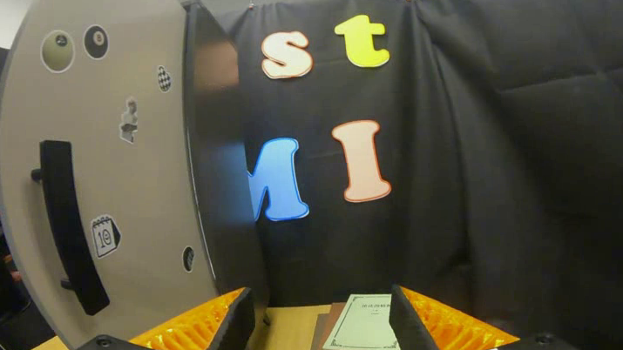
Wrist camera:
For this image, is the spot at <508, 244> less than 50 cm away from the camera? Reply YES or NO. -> NO
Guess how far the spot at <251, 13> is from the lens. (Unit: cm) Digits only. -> 96.4
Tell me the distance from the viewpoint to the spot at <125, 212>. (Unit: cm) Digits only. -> 25.0
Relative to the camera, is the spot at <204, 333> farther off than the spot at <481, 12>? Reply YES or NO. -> NO
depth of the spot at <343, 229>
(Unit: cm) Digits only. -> 86.1
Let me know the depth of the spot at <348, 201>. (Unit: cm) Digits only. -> 86.3
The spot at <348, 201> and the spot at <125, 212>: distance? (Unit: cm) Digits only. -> 69.3
